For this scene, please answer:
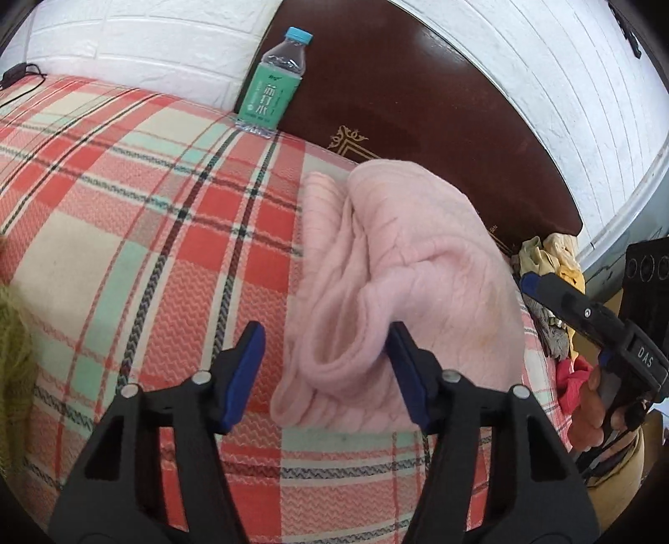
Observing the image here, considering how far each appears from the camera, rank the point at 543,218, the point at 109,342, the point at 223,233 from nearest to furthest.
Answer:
the point at 109,342, the point at 223,233, the point at 543,218

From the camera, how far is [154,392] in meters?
0.06

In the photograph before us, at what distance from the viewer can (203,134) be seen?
23.1 cm

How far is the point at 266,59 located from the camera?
0.721 feet

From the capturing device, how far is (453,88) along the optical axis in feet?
0.88

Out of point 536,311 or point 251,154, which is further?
point 536,311

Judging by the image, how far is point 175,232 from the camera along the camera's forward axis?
6.22 inches

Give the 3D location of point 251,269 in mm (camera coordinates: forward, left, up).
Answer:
(172, 50, -3)

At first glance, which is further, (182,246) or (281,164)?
(281,164)

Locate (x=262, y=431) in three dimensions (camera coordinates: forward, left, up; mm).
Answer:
(117, 34, -91)

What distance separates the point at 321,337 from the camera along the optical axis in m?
0.12

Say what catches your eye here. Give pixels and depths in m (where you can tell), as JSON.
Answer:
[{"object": "water bottle", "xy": [272, 84]}, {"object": "plaid bedspread", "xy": [126, 209], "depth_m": 0.143}, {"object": "pink sweater", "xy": [402, 268], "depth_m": 0.134}, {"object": "dark headboard", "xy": [418, 105], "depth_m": 0.296}]

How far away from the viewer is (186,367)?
0.12 m

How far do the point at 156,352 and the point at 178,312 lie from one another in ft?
0.09

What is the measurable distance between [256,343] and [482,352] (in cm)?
14.4

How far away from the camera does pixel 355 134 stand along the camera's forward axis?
33.7cm

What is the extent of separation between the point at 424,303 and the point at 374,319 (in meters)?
0.04

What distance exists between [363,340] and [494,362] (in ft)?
0.39
